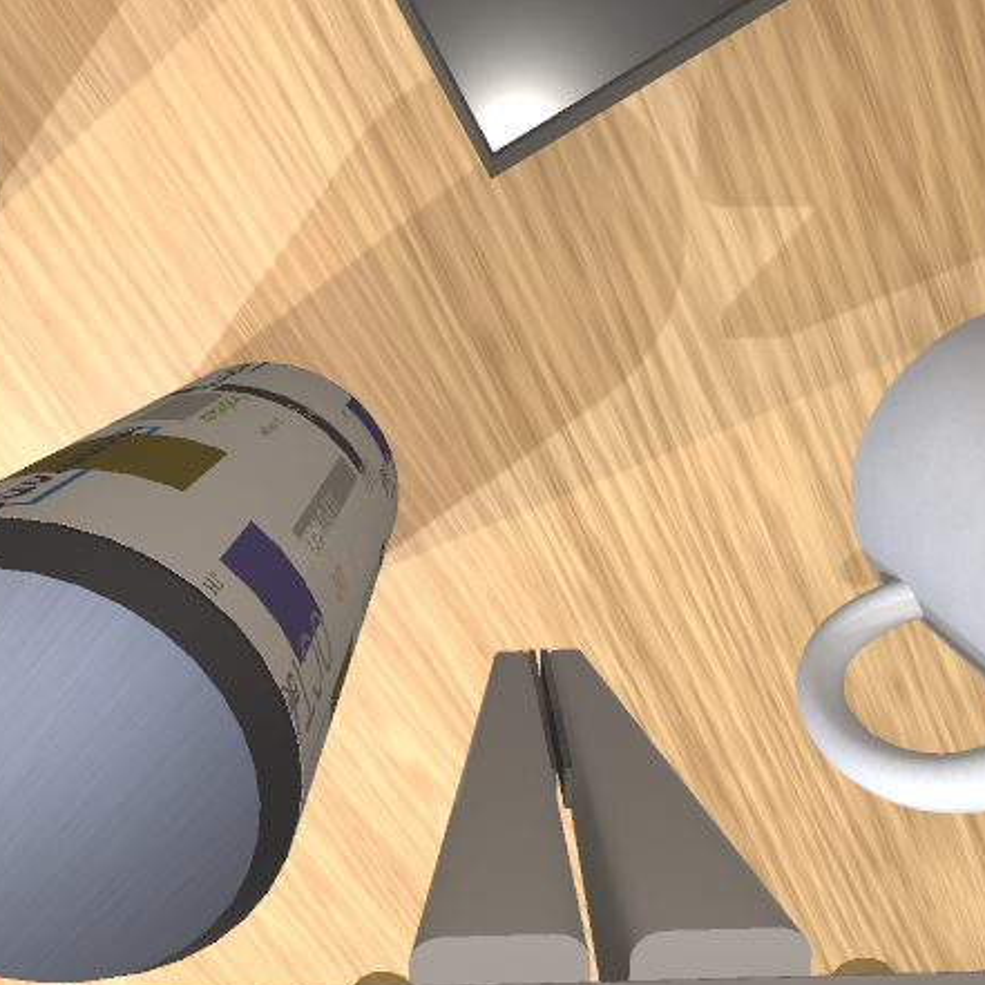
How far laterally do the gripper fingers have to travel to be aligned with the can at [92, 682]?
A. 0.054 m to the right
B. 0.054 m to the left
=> B
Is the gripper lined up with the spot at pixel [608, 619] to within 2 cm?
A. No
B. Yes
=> A
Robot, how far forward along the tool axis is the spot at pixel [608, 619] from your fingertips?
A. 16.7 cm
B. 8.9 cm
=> B
